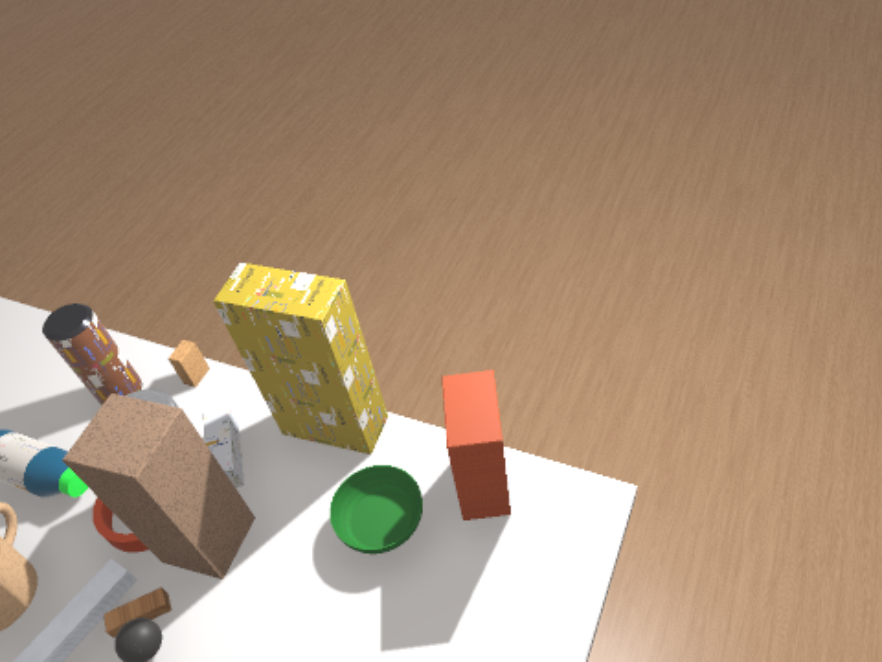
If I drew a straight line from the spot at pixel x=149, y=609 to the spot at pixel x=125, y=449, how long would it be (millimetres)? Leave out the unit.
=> 198
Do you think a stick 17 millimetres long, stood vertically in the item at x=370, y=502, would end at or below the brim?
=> yes
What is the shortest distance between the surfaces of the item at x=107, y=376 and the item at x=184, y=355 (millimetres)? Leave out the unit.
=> 50
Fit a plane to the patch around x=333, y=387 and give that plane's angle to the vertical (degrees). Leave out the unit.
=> 0
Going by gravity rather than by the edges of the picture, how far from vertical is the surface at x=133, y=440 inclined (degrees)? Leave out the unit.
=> 90
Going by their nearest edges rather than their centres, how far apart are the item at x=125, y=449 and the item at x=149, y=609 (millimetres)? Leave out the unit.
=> 26
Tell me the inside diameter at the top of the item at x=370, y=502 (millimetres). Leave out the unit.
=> 90
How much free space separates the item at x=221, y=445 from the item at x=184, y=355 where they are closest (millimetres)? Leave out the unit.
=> 74
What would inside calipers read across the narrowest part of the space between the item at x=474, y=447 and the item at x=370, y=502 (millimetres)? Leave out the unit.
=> 36
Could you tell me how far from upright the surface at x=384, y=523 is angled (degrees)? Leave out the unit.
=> 90
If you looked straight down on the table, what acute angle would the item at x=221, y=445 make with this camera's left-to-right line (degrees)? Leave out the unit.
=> 76
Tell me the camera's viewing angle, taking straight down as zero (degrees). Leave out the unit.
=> 41
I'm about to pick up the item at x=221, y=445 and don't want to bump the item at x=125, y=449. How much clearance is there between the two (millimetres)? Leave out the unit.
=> 16
